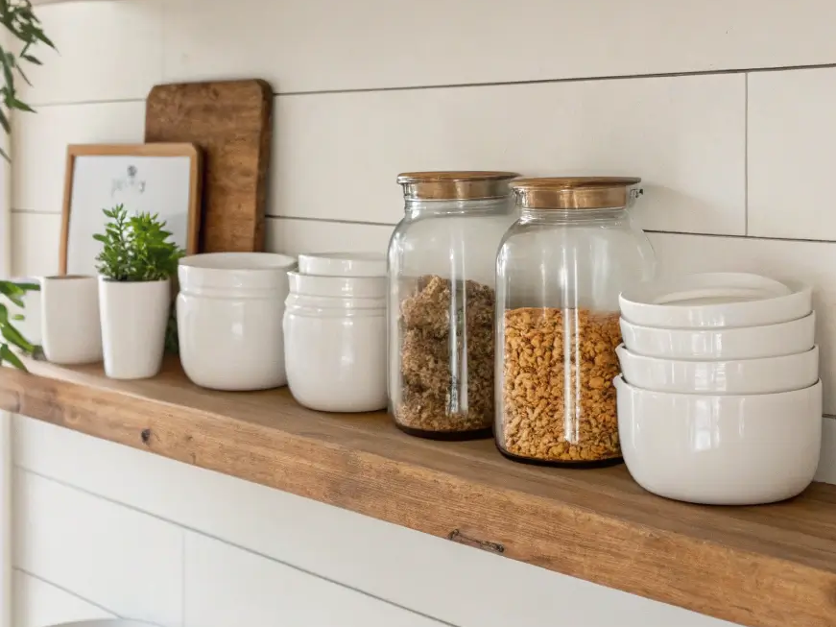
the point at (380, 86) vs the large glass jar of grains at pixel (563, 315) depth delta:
1.1 ft.
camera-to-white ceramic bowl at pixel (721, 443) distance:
4.5 ft.
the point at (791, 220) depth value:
4.9 ft.
